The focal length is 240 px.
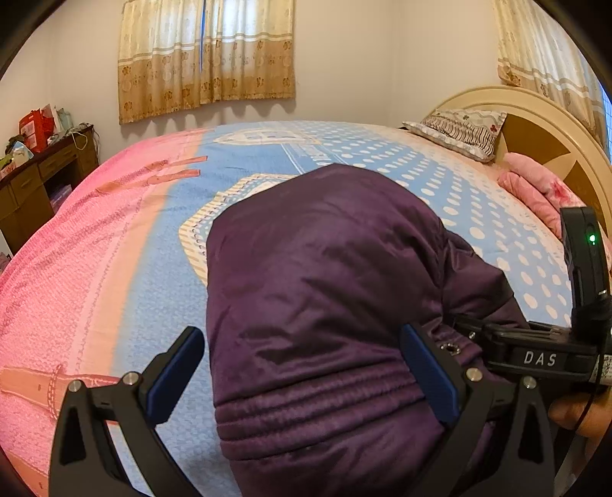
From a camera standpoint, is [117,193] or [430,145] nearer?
[117,193]

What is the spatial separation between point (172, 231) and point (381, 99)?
2.326 meters

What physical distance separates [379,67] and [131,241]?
2.379 m

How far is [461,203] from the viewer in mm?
418

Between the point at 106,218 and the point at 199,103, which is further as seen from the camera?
the point at 199,103

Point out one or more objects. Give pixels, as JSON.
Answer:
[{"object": "purple jacket", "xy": [325, 290]}]

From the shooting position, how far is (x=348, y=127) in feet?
3.382

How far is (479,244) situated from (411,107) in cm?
183.5

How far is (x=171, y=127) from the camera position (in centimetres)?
151.6

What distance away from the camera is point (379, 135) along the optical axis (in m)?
0.932

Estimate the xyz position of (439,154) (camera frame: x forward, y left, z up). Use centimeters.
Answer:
(78.9, -58.7, 44.2)

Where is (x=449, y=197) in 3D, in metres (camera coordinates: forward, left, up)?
(0.431, -0.332, 0.139)

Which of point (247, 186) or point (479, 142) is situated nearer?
point (247, 186)

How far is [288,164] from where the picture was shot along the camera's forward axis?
1.676 feet

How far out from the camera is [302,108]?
1.728 meters

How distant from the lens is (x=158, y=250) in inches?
9.99

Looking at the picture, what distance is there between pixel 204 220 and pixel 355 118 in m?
2.121

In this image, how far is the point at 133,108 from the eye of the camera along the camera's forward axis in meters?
1.227
